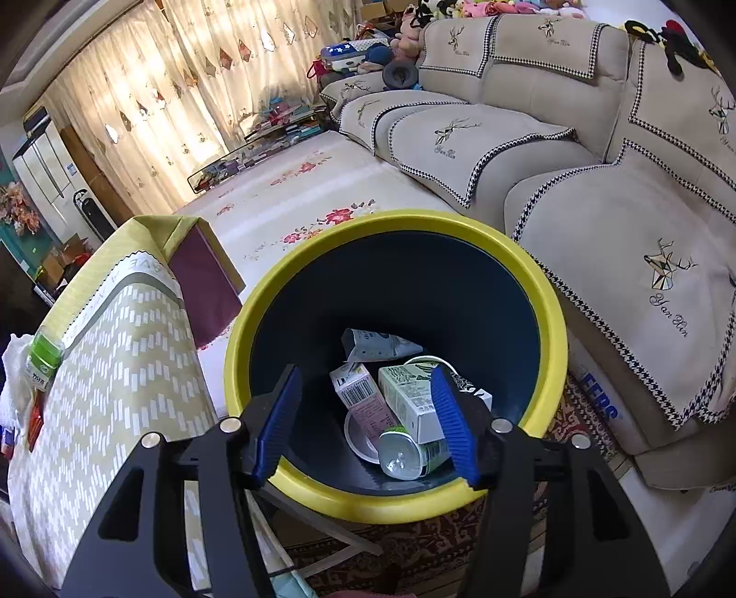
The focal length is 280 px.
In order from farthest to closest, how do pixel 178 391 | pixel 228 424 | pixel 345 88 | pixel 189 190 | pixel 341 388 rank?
1. pixel 189 190
2. pixel 345 88
3. pixel 341 388
4. pixel 178 391
5. pixel 228 424

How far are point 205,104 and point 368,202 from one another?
212.7 centimetres

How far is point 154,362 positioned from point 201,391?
46mm

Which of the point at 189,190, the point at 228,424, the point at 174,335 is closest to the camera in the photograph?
the point at 228,424

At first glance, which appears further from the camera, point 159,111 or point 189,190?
point 189,190

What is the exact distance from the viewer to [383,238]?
0.25 metres

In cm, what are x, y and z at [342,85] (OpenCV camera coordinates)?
(-15.1, -145.4, 149.3)

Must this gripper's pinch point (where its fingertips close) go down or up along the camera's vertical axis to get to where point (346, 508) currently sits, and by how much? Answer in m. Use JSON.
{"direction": "down", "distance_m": 0.065}

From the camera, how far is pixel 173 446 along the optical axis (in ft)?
0.21

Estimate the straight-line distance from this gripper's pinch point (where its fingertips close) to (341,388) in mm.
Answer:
157

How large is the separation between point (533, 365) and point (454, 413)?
0.349 ft

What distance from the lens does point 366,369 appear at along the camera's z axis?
28.5cm

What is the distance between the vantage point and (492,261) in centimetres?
20.1

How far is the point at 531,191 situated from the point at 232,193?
5.920 feet

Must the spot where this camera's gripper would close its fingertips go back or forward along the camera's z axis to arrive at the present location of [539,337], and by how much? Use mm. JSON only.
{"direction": "forward", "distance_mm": 25}

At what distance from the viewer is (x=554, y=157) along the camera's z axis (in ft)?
2.05

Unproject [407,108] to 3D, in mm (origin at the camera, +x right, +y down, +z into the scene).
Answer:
(201, -917, 1106)

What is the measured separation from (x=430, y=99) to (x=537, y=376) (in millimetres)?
1551

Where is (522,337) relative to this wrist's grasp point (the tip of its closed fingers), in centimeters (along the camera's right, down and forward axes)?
(11.2, -1.1, 5.0)

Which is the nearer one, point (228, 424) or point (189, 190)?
point (228, 424)

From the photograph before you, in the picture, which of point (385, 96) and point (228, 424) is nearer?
point (228, 424)

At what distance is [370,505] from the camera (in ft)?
0.37

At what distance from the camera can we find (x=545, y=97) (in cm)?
74.4

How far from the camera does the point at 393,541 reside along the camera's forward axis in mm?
548

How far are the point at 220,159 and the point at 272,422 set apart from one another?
2.68 metres

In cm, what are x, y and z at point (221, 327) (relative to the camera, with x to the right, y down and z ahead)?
(-31.5, 5.5, 56.2)

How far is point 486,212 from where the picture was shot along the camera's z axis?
0.73 metres
